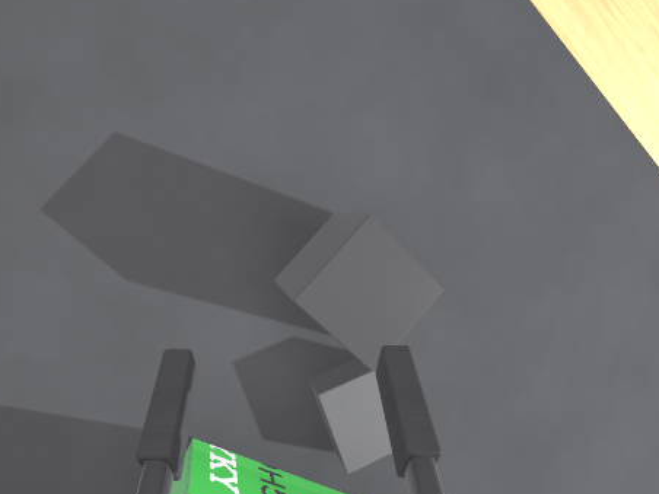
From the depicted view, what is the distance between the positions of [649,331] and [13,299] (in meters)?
0.329

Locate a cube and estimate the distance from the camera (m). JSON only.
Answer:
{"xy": [359, 284], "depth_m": 0.146}

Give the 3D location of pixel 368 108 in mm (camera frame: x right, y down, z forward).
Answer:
(17, -65, 186)

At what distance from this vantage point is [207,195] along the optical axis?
167 mm

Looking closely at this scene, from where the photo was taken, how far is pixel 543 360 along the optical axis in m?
0.229

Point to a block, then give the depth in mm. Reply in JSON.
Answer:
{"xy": [353, 414], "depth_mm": 179}

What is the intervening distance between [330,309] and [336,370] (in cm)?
5.9

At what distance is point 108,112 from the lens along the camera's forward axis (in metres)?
0.152

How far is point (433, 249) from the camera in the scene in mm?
203

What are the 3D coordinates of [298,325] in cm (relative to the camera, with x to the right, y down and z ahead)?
(-1.6, 3.8, 18.5)

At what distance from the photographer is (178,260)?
0.165 metres

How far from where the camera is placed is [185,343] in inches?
6.68

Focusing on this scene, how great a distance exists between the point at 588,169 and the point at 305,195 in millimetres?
156

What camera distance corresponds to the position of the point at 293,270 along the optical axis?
0.545 feet

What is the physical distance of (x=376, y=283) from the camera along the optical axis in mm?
148
